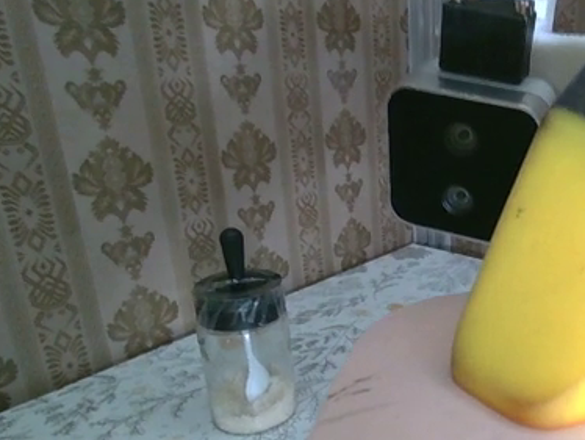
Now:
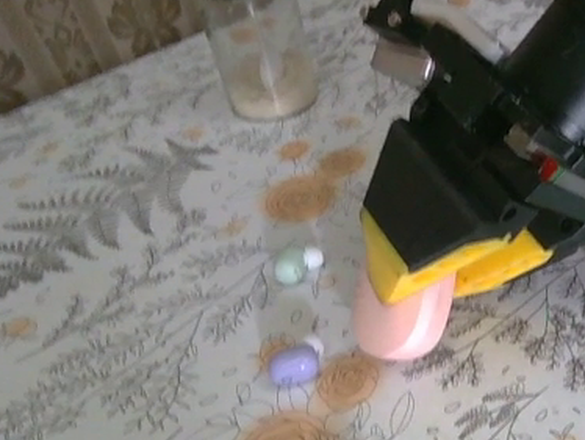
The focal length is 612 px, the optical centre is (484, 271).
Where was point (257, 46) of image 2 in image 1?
[246, 365]
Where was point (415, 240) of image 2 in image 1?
moved
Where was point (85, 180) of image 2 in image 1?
out of view
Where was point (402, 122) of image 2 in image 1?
moved
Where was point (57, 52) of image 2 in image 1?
[53, 356]
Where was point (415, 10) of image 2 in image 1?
moved
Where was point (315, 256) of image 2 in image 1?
out of view
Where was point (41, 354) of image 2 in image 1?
out of view
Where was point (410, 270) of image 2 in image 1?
moved
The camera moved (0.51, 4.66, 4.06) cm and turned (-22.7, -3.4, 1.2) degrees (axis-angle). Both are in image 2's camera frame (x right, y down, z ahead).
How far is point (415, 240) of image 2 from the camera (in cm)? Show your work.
Match in image 1: it moved, so can't triangulate
Depth ≈ 22.0 cm
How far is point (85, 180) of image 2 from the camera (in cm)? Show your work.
Match in image 1: out of view, so can't triangulate
Depth ≈ 38.6 cm
